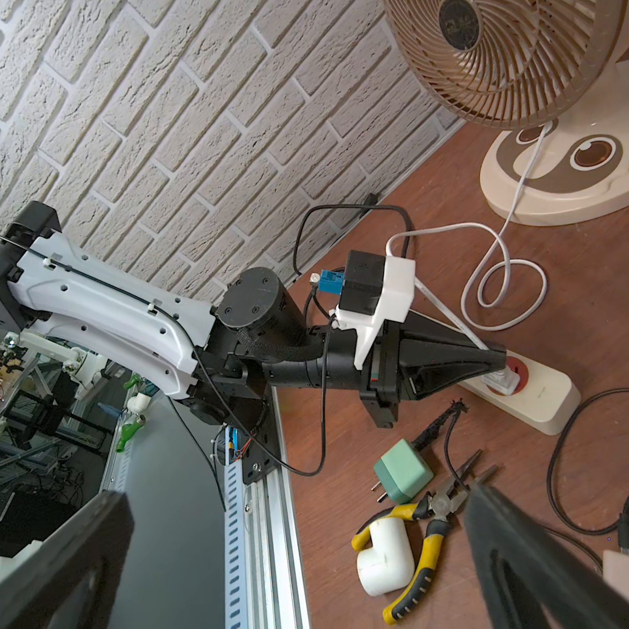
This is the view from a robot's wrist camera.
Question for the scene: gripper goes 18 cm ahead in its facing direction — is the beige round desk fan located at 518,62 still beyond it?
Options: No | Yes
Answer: Yes
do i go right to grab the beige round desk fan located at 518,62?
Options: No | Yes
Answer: Yes
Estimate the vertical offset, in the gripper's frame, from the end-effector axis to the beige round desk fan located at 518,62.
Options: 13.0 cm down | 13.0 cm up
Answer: 13.0 cm up
